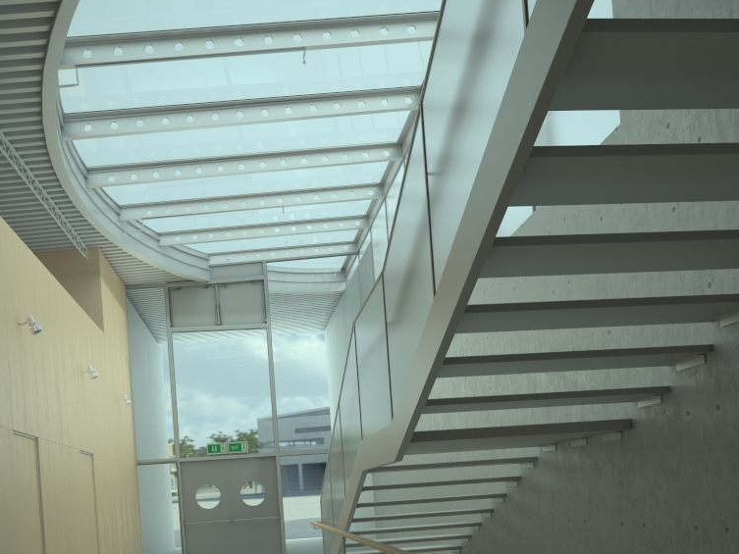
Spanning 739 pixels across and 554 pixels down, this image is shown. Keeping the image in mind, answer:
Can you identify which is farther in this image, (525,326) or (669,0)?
(669,0)

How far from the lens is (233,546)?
15997 millimetres

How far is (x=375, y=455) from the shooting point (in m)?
6.06

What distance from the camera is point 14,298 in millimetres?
8452

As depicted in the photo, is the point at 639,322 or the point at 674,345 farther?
the point at 674,345

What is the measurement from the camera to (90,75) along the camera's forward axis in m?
9.74

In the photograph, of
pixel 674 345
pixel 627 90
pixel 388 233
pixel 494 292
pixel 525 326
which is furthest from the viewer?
pixel 388 233

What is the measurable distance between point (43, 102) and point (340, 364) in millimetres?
9369

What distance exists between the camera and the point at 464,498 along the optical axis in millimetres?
7924

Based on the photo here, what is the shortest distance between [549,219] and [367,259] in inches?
378

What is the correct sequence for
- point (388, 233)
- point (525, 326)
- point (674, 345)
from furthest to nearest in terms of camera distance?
point (388, 233) → point (674, 345) → point (525, 326)

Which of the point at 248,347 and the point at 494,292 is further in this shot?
the point at 248,347

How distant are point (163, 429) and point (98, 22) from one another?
9421 millimetres

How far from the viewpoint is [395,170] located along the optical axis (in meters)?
13.6

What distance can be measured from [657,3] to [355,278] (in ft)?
41.4

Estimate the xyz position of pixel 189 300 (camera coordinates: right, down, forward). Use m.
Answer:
(-3.62, 0.48, 17.18)

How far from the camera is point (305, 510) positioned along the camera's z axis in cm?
1634

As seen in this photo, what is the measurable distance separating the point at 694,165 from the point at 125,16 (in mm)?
6832

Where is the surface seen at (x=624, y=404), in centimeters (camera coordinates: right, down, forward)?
(170, 83, 553)

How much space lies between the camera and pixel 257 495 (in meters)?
16.3

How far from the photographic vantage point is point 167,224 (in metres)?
15.1

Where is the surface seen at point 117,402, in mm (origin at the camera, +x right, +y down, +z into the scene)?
(-4387, 2135, 14366)

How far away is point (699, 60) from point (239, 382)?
48.3 feet
